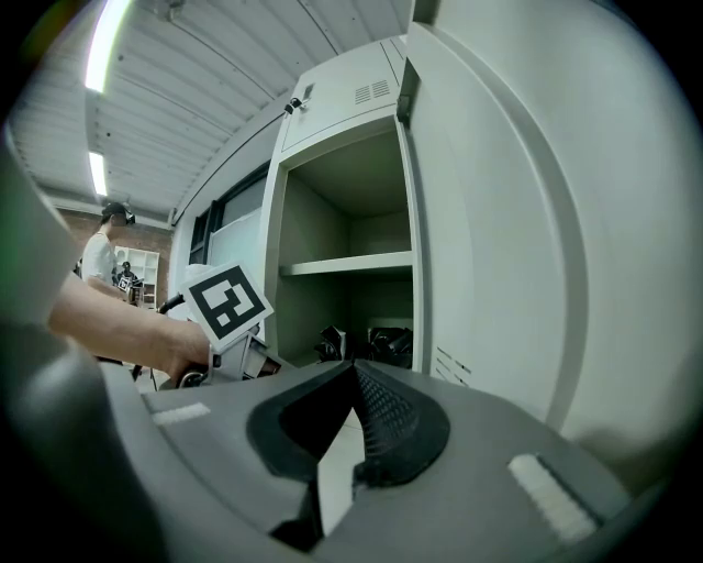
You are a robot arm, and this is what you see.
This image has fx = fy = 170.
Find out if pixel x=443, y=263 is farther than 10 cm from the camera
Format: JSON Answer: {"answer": true}
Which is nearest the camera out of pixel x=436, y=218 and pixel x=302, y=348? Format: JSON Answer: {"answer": "pixel x=436, y=218"}
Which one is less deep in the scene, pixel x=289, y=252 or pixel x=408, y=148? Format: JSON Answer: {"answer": "pixel x=408, y=148"}
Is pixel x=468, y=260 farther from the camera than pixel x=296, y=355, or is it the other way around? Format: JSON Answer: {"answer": "pixel x=296, y=355"}
